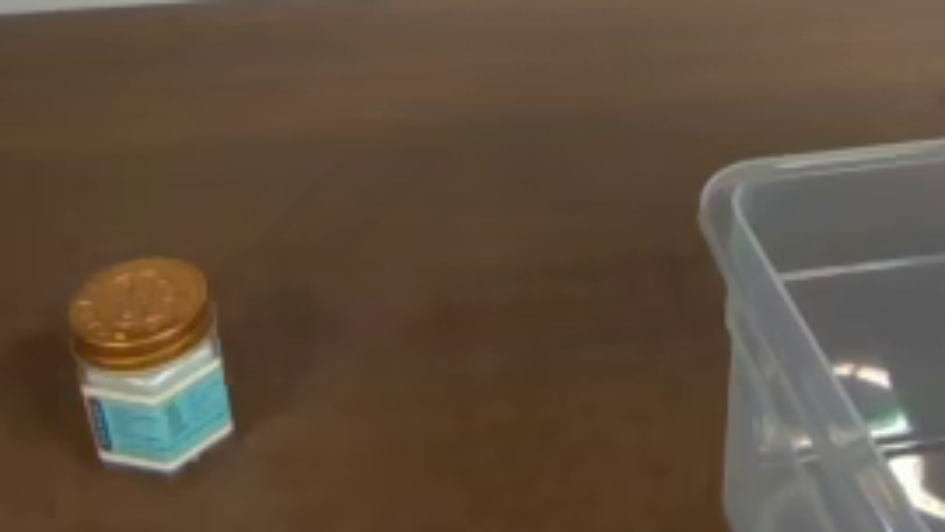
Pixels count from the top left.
<question>Suppose a toy car drives from the gold lid seen at (x=141, y=313) straight to the photo's right side. Does it have to cross the middle of the photo?
[A] yes [B] no</question>
<answer>A</answer>
<question>Where should a highlight box go to cover the gold lid seen at (x=141, y=313), left or right?
[A] left [B] right</question>
<answer>A</answer>
